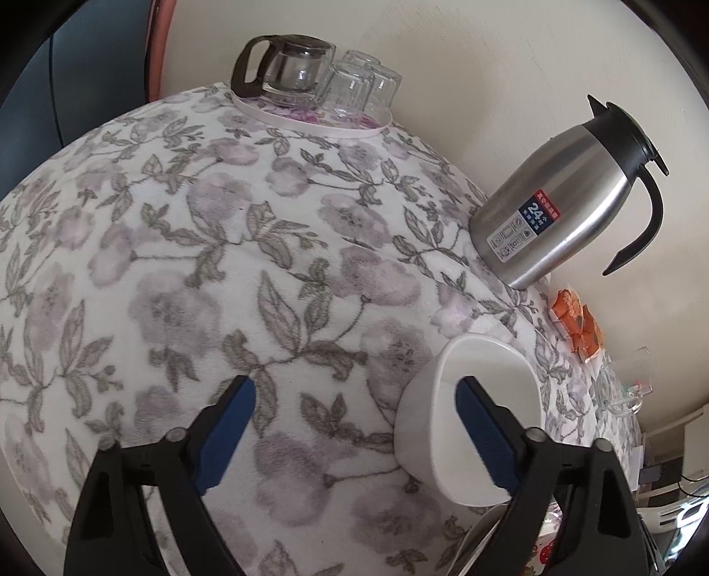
Next, the distance between the spot at pixel (317,340) and the bowl at (422,421). Use millimetres. Roughly is fine. Leave out the unit.
=> 91
Depth estimate for the bowl at (422,421), please. Use millimetres. Roughly is fine. Leave out the unit.
=> 131
Would you say the spot at pixel (325,360) sits under 80 millimetres away from the camera?
=> no
How far does the camera sit from the spot at pixel (172,149)? Use millimetres. Roughly is fine. Leave out the unit.
=> 215
